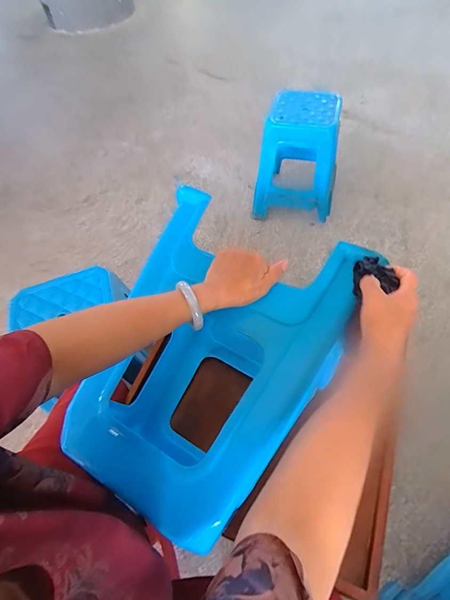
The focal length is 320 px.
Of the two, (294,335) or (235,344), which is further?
(235,344)

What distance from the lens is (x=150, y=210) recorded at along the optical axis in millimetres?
1725

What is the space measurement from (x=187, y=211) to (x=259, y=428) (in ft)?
1.197

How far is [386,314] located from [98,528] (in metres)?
0.406

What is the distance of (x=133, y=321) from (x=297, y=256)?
124.3 centimetres

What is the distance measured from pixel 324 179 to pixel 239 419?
1288 mm

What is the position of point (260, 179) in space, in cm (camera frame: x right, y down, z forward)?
(16.9, -57.6, 150.2)

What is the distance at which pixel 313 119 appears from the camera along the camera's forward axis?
127.2 centimetres

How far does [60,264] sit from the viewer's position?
160.1 cm

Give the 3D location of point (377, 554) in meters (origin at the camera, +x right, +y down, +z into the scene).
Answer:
(0.260, 0.434, 0.538)

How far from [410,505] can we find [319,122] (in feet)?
4.489

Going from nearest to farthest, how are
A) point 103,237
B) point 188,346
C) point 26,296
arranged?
point 188,346, point 26,296, point 103,237

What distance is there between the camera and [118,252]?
1.602 metres

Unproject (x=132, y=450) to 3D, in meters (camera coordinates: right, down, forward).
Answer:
(-0.125, 0.204, 0.427)

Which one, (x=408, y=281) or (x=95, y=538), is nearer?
(x=95, y=538)

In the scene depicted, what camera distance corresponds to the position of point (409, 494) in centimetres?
92.9

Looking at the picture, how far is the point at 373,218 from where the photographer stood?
1.567 meters

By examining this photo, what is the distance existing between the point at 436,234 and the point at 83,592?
1.692 metres

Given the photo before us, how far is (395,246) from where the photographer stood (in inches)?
57.24

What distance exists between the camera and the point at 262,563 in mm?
246

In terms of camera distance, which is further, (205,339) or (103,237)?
(103,237)

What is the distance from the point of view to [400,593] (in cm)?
75.4

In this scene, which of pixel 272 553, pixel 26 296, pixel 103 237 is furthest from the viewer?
pixel 103 237
